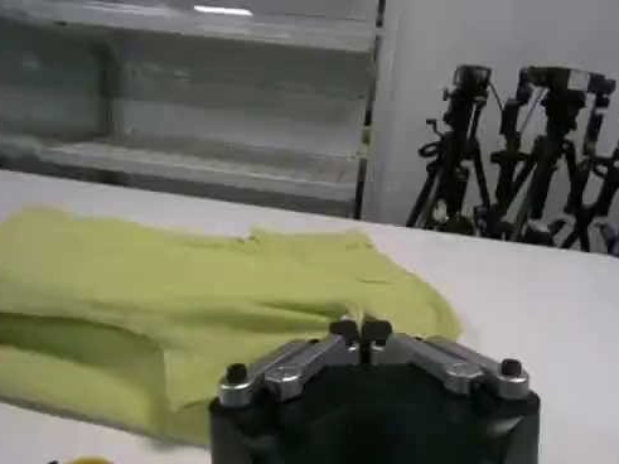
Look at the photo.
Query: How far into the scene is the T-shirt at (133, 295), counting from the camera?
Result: 359 millimetres or so.
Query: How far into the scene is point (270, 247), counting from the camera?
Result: 491 millimetres or so.
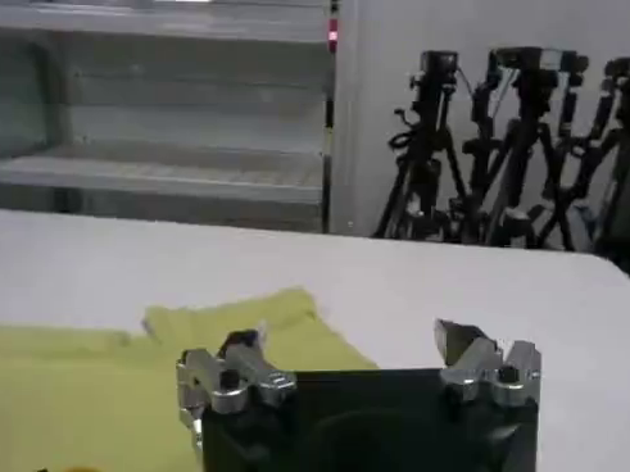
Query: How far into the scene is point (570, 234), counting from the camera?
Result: 1188 millimetres or so.
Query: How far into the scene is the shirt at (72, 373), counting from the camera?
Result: 316 millimetres or so.
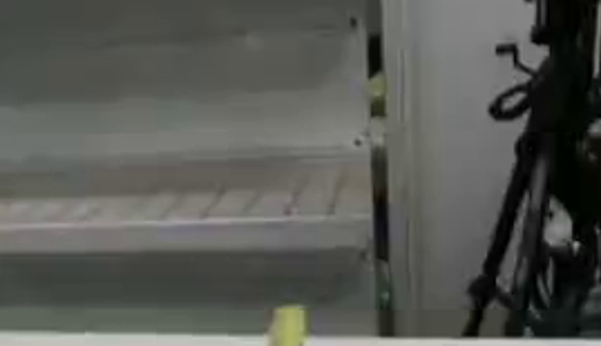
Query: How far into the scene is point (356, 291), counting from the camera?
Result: 1301 millimetres or so.
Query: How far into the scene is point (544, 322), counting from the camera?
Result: 972 millimetres or so.
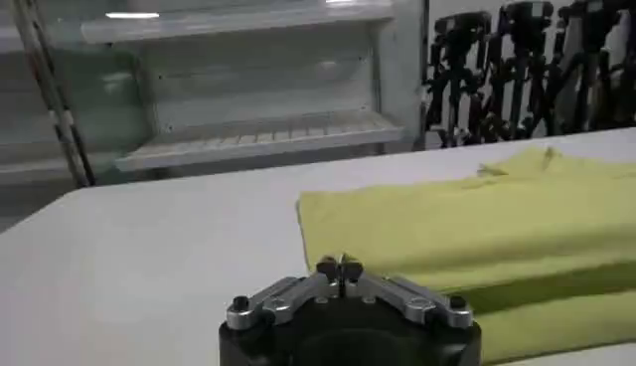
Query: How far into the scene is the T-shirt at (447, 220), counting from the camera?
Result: 355 millimetres or so.
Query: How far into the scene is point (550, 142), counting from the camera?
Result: 596 millimetres or so.
